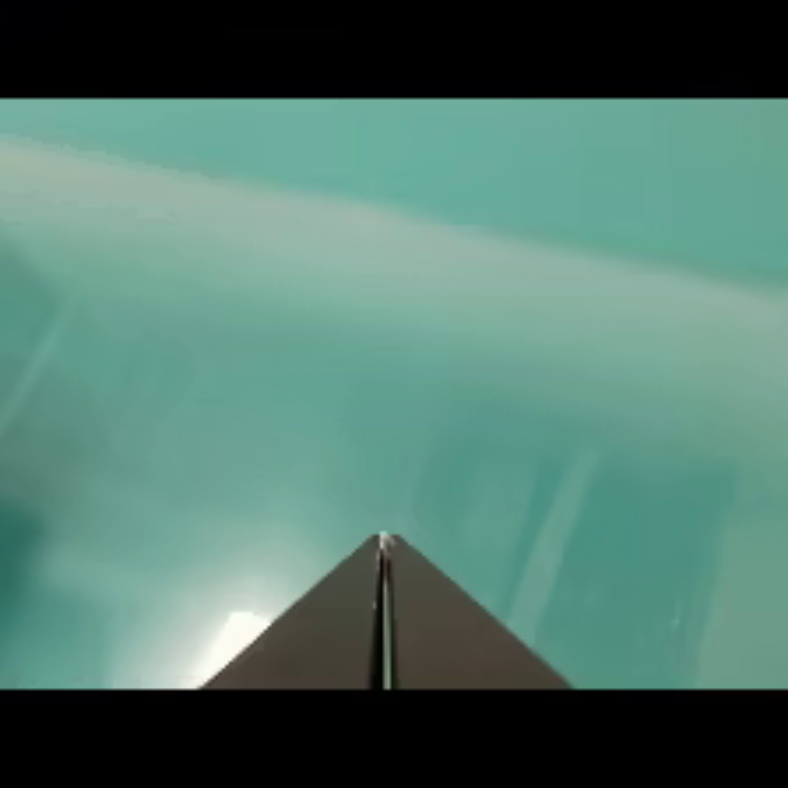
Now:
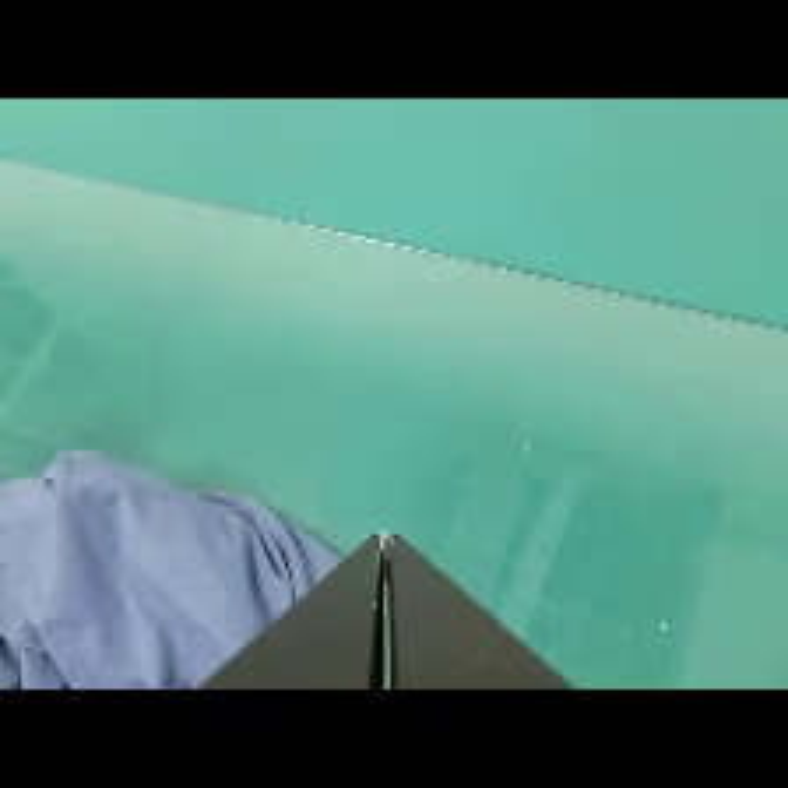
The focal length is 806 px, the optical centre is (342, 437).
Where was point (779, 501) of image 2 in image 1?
out of view
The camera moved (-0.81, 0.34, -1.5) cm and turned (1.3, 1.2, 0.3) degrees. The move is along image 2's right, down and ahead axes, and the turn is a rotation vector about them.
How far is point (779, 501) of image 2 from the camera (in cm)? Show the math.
Match in image 1: out of view, so can't triangulate
Depth: about 59.3 cm
